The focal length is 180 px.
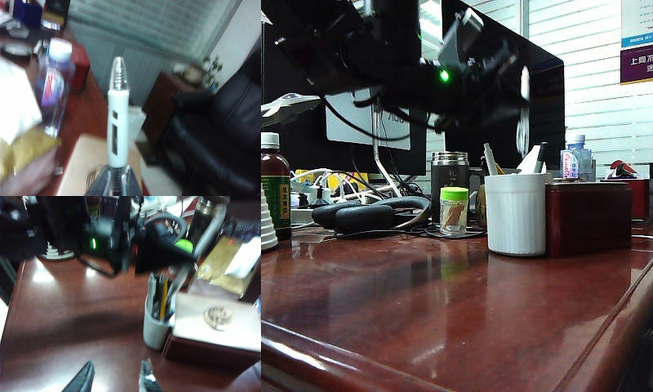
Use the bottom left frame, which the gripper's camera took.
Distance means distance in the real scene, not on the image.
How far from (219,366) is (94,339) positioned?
0.248m

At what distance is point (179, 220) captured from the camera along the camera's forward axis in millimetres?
589

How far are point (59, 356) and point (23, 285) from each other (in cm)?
22.6

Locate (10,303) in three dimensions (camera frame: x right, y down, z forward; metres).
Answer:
(-0.287, 0.024, 0.439)

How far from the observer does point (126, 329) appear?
404 mm

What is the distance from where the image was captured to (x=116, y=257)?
237 mm

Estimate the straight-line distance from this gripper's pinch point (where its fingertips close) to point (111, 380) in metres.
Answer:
0.272

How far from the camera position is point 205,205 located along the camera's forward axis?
0.465 meters

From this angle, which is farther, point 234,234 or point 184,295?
point 234,234

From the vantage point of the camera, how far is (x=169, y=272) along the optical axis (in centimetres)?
52.3

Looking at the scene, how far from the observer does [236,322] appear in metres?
0.317

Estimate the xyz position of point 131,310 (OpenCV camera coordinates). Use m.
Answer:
(-0.004, 0.040, 0.438)

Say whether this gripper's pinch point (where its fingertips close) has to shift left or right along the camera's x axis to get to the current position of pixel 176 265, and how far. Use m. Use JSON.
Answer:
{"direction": "right", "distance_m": 0.069}

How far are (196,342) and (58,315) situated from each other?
29.9 cm

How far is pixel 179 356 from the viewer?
0.350 m

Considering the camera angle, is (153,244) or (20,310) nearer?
(153,244)

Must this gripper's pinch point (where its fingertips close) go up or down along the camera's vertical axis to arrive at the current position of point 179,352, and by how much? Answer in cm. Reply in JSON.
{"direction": "down", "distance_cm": 6.9}

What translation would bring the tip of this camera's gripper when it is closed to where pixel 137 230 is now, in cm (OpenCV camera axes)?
(1.5, -11.9, 14.7)

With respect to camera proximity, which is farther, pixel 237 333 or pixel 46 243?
pixel 237 333

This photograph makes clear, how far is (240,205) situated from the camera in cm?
53.0

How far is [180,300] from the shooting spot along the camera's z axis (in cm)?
34.4

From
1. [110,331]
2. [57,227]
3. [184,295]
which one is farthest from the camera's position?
[110,331]

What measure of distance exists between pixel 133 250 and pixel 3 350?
0.332 metres

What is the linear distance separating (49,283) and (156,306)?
30.2cm

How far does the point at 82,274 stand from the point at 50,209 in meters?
0.292

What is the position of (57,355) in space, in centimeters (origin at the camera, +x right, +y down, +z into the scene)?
(-14.8, 12.0, 36.4)

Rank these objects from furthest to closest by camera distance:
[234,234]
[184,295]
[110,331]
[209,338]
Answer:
[234,234], [110,331], [184,295], [209,338]
